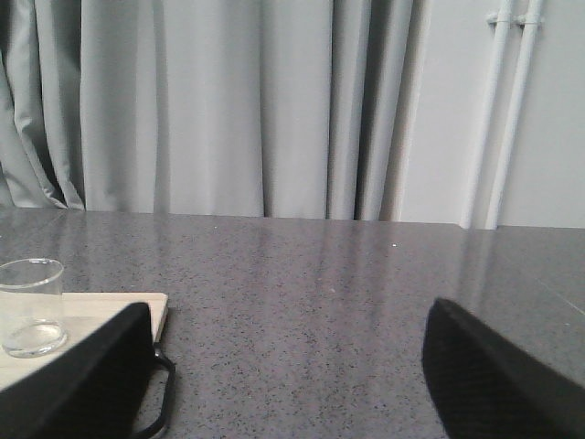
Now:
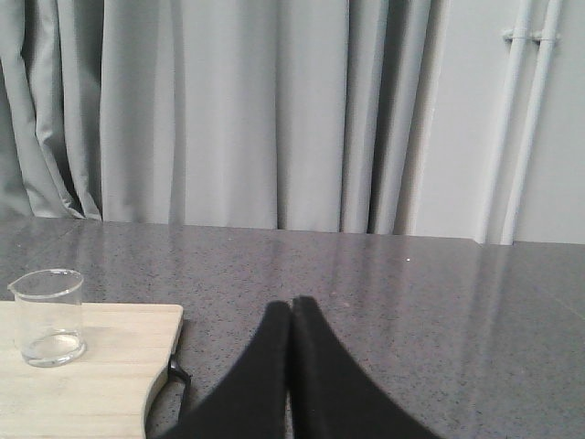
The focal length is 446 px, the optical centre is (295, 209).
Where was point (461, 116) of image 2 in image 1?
[446, 101]
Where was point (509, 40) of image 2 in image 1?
[493, 24]
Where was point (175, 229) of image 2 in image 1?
[159, 217]
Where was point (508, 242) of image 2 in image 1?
[493, 227]
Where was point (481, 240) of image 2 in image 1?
[466, 226]
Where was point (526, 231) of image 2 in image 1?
[510, 216]
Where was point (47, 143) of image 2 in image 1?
[25, 131]
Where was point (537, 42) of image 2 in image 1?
[521, 26]
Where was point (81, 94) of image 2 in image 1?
[60, 81]
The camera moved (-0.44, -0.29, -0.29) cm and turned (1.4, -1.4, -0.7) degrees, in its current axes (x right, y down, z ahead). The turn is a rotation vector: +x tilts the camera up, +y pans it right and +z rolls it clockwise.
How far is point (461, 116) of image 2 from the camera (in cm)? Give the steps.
Match in image 1: (446, 101)
Lens distortion: small
Without the rotation = (446, 101) rotated by (-1.4, 1.4, 0.7) degrees = (459, 114)
Disparity in x = 459 - 461 = -2 px, too small to triangulate
Estimated depth ≈ 75.9 cm
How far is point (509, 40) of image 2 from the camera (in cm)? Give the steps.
Match in image 1: (493, 24)
Lens distortion: small
Without the rotation = (493, 24) rotated by (-1.4, 1.4, 0.7) degrees = (506, 37)
Disparity in x = 506 - 509 = -3 px, too small to triangulate
Estimated depth ≈ 73.0 cm
